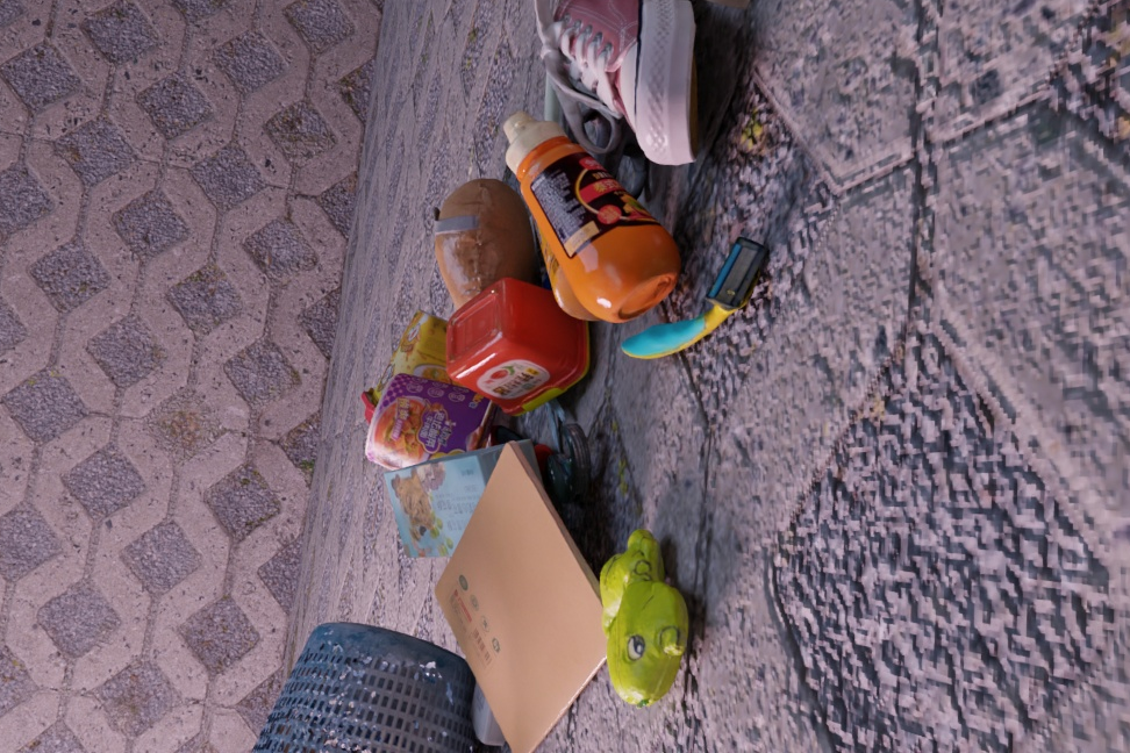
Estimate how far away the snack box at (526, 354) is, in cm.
77.9
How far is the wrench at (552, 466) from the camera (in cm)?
83.0
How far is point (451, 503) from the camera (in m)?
0.803
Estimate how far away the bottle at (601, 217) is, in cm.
64.8
